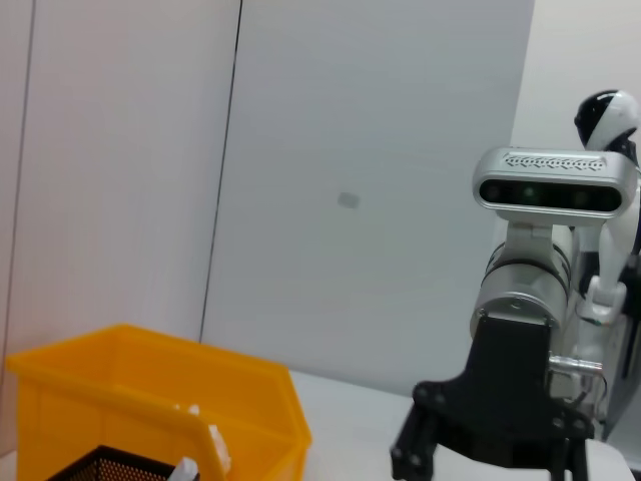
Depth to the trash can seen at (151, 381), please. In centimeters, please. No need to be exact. about 59 cm
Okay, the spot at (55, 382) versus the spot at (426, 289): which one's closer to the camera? the spot at (55, 382)
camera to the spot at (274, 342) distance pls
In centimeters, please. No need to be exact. about 92 cm
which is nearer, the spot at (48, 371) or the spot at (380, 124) the spot at (48, 371)
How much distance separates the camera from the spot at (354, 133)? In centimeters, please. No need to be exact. about 87 cm
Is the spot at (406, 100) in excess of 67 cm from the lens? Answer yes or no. yes
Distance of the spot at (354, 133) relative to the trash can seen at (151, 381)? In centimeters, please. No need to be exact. about 45 cm
